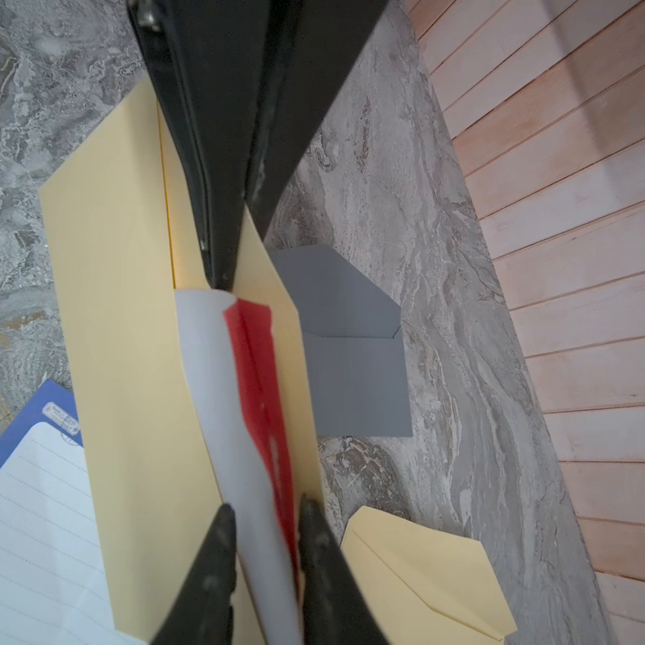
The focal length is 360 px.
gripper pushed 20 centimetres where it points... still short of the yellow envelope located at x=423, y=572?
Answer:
nope
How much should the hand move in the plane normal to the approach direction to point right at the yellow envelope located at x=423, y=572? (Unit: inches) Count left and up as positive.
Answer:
[-5.4, -10.0]
